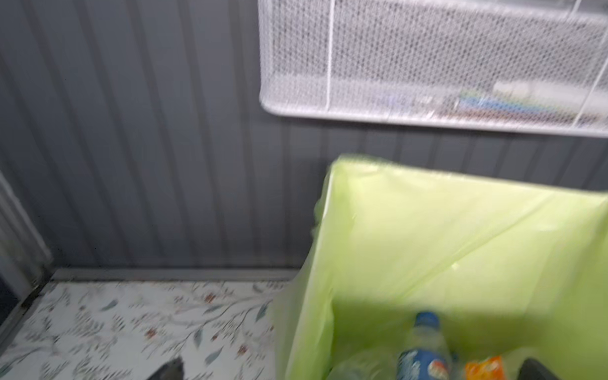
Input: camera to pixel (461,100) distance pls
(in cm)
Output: The camera is 33.7 centimetres from pixel (461,100).
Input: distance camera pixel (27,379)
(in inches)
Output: About 19.7 inches from the camera.
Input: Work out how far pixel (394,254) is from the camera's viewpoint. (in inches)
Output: About 14.0 inches.
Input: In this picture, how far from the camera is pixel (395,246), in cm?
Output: 35.0 centimetres, roughly.
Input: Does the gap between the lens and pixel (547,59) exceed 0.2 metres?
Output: yes
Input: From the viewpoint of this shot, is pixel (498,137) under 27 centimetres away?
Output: no
